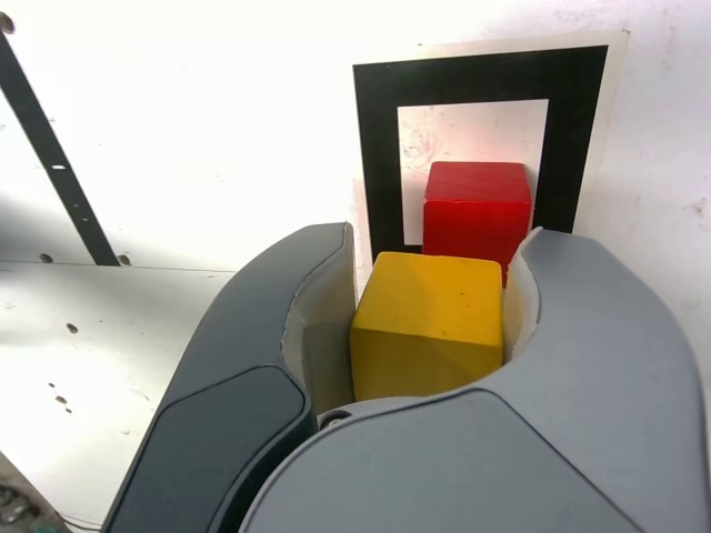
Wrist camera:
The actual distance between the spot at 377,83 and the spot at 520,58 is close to 0.057 m.
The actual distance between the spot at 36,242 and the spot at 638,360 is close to 0.339 m.
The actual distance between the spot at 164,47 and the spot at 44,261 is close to 0.188 m.
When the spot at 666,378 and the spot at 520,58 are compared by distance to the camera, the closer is the spot at 666,378.
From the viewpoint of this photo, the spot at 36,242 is 0.287 m away.
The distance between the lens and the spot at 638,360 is 0.065 m.
